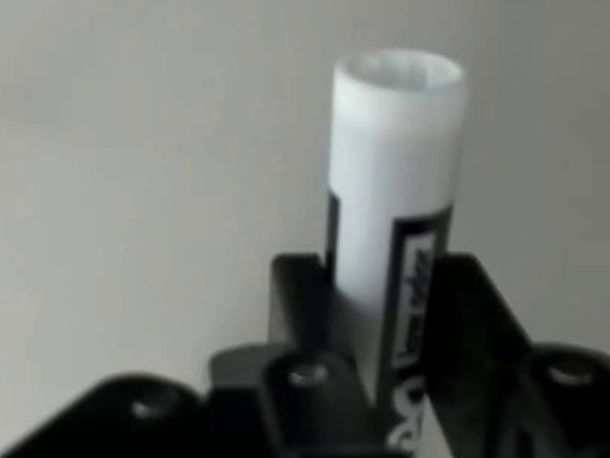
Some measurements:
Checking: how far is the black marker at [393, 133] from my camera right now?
I'd estimate 14.6 centimetres.
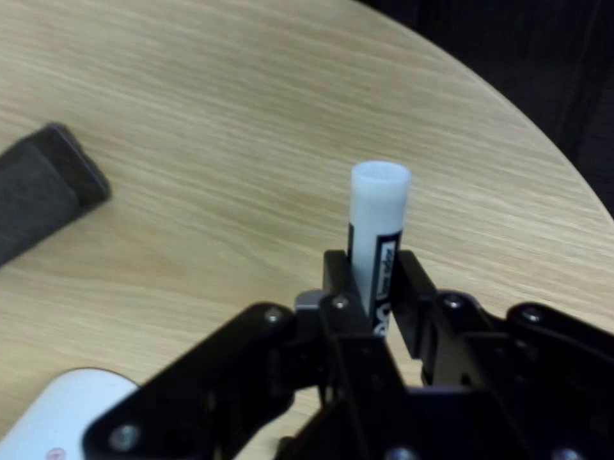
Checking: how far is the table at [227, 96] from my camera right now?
I'd estimate 24.1 centimetres.
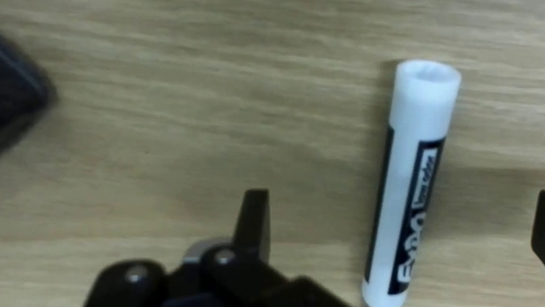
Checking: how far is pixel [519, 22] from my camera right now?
I'd estimate 13.7 centimetres.
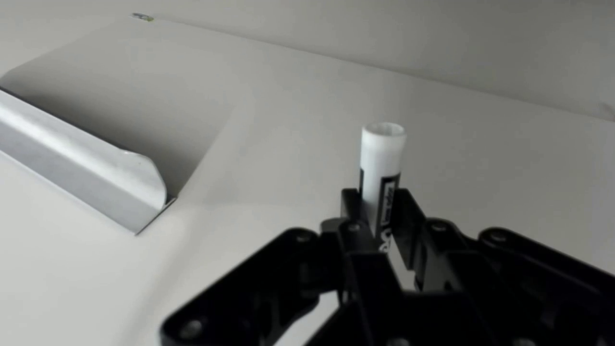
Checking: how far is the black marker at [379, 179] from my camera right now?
I'd estimate 14.9 centimetres.
